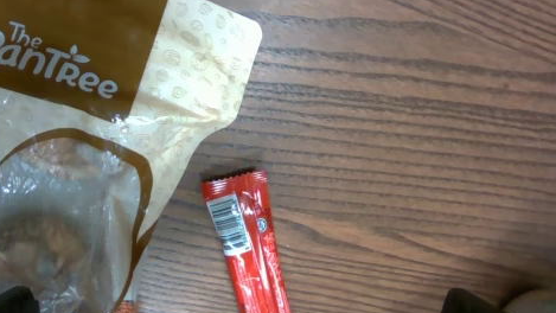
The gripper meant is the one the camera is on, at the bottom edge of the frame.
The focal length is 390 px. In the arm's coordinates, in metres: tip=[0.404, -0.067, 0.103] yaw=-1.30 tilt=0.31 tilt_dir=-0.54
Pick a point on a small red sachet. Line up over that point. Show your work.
Small red sachet: at (237, 197)
Where the gripper would land: (183, 187)
Gap right in the picture ≈ 0.026 m
Gap up in the picture ≈ -0.004 m
Picture right, in the arm's axes = (cos(yaw), sin(yaw)) = (cos(-1.30), sin(-1.30)) = (0.267, -0.964)
Picture up, in the arm's axes = (-sin(yaw), cos(yaw)) = (0.964, 0.267)
Move = gap right × picture right + gap up × picture up = 0.026 × (0.267, -0.964) + (-0.004) × (0.964, 0.267) = (0.003, -0.026) m
New position = tip + move = (0.404, -0.067) + (0.003, -0.026) = (0.407, -0.093) m
Distance to move = √(0.003² + (-0.026)²) = 0.026 m
Lined up already (within 0.02 m)? 0.026 ≥ 0.02, so no
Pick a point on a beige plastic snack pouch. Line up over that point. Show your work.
Beige plastic snack pouch: at (52, 70)
Where the gripper would land: (183, 187)
Gap right in the picture ≈ -0.053 m
Gap up in the picture ≈ 0.057 m
Picture right, in the arm's axes = (cos(yaw), sin(yaw)) = (cos(-1.30), sin(-1.30)) = (0.267, -0.964)
Picture up, in the arm's axes = (-sin(yaw), cos(yaw)) = (0.964, 0.267)
Move = gap right × picture right + gap up × picture up = -0.053 × (0.267, -0.964) + 0.057 × (0.964, 0.267) = (0.041, 0.066) m
New position = tip + move = (0.404, -0.067) + (0.041, 0.066) = (0.445, -0.001) m
Distance to move = √(0.041² + 0.066²) = 0.078 m
Lined up already (within 0.02 m)? 0.078 ≥ 0.02, so no
